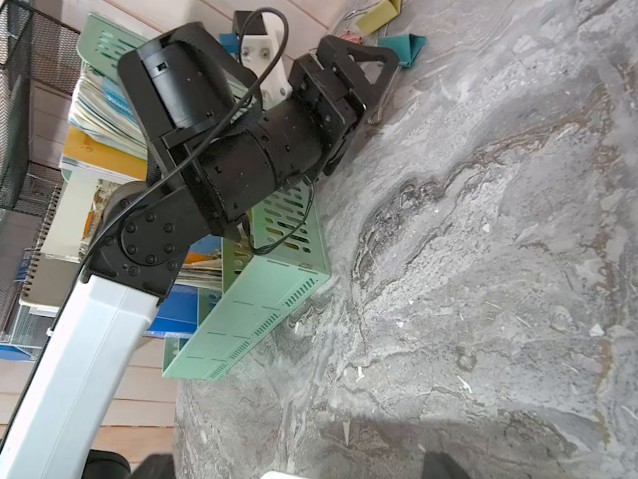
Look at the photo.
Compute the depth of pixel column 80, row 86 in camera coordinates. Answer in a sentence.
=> Pixel column 80, row 86 has a depth from the camera of 12.1 in.
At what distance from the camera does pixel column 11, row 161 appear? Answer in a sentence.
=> Pixel column 11, row 161 has a depth from the camera of 23.7 in.
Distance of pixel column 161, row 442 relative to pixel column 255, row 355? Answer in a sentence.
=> In the real scene, pixel column 255, row 355 and pixel column 161, row 442 are separated by 18.5 in, point to point.
